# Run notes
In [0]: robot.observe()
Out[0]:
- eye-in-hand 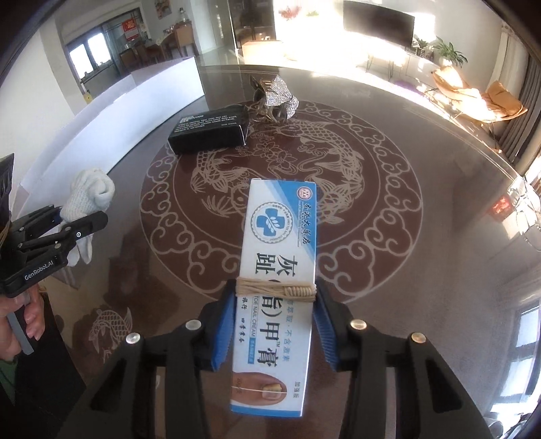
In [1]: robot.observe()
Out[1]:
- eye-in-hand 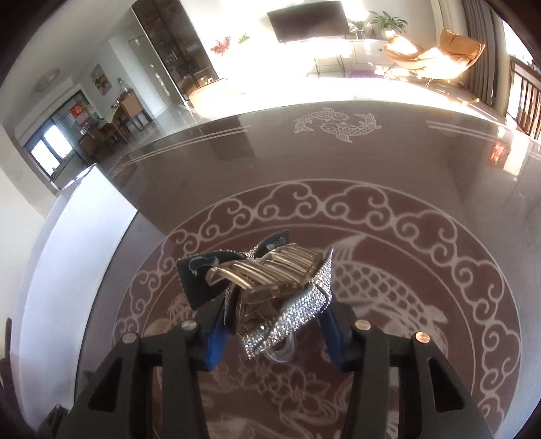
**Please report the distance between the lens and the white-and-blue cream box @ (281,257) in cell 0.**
About 4.2 inches from the camera.

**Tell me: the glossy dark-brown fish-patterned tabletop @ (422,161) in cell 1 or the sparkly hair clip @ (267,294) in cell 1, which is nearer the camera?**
The sparkly hair clip, I think.

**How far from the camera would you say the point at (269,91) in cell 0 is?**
Approximately 8.3 inches.

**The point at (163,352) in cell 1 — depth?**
Close to 2.4 inches.

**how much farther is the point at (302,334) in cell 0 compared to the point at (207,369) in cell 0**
Estimated 1.2 inches.

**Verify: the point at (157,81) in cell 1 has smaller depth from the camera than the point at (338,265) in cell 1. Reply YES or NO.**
NO.

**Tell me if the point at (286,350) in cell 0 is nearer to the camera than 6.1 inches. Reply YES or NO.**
YES.

